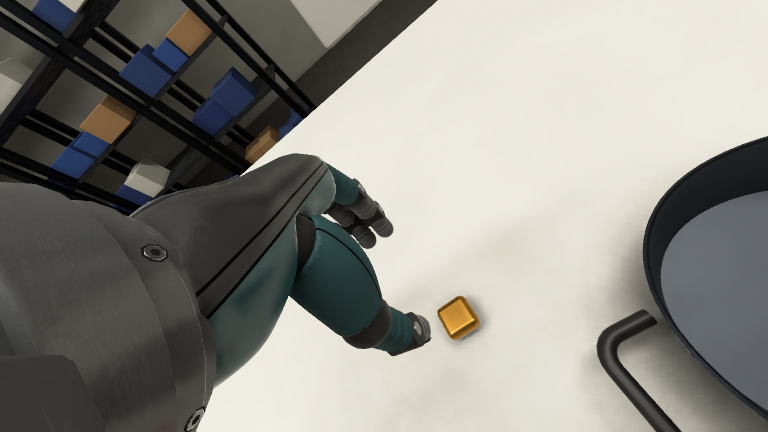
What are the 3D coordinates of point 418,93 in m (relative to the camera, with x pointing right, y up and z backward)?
(0.060, 0.212, -0.470)

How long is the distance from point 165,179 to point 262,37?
6.305 feet

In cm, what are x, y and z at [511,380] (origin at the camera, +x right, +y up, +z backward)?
(10.1, -13.0, -21.5)

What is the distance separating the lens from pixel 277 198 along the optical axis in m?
0.083

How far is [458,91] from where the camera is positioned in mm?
416

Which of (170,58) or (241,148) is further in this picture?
(241,148)

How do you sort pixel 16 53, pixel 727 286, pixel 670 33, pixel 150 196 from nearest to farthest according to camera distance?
pixel 727 286, pixel 670 33, pixel 150 196, pixel 16 53

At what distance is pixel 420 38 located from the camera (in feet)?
1.836

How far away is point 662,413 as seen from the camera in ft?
0.464

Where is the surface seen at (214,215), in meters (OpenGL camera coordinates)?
(-0.040, 0.000, -0.063)

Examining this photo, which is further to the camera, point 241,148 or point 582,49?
point 241,148

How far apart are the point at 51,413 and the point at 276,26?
3820mm

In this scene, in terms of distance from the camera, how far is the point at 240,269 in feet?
0.198

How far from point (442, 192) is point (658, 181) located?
0.631 ft

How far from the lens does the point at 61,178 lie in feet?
6.090

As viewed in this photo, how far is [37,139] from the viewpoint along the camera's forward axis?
9.925 feet

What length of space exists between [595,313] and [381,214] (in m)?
0.180

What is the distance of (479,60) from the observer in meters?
0.424

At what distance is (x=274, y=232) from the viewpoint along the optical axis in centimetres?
7.3

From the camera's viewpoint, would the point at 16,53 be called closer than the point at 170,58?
No

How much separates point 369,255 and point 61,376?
33.3 centimetres

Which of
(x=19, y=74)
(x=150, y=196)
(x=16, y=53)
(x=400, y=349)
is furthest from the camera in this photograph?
(x=16, y=53)

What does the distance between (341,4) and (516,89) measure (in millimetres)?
1037
